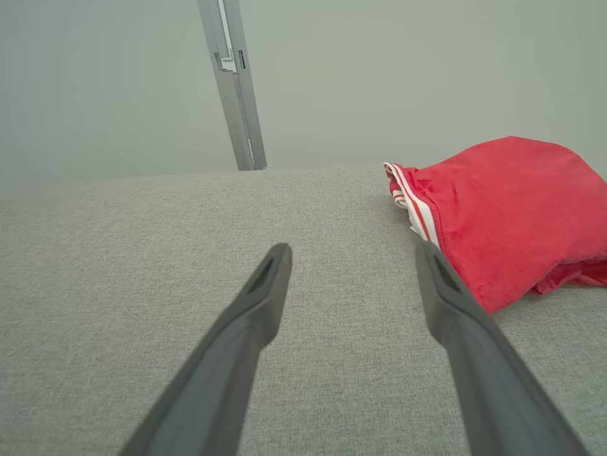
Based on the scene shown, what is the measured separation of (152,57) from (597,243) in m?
0.79

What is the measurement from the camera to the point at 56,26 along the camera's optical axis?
65.3 centimetres

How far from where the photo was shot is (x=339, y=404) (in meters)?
0.18

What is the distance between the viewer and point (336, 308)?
230 millimetres

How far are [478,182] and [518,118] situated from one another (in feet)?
1.93

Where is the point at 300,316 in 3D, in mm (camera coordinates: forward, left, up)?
(228, 1, -64)

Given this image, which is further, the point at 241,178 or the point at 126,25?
the point at 126,25

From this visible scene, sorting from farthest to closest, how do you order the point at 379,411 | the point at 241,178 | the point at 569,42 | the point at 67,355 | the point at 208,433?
the point at 569,42
the point at 241,178
the point at 67,355
the point at 379,411
the point at 208,433

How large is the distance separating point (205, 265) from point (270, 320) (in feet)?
0.70

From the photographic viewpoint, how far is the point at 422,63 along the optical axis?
0.64m

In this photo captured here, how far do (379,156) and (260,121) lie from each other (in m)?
0.30

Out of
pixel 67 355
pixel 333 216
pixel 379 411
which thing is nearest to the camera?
pixel 379 411

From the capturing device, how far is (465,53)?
0.61 m

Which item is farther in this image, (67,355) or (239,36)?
(239,36)

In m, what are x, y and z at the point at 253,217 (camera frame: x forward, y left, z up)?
(0.341, 0.051, 0.011)

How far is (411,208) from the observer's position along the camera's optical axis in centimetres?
26.4

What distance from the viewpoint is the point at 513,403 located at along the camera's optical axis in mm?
53

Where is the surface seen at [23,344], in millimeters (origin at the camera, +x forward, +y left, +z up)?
(236, 197, -82)

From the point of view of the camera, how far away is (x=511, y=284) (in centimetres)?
19.0

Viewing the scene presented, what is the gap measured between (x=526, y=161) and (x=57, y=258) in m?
0.45

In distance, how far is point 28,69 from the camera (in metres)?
0.71

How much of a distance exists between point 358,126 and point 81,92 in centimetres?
61.7

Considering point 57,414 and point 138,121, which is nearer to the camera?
point 57,414
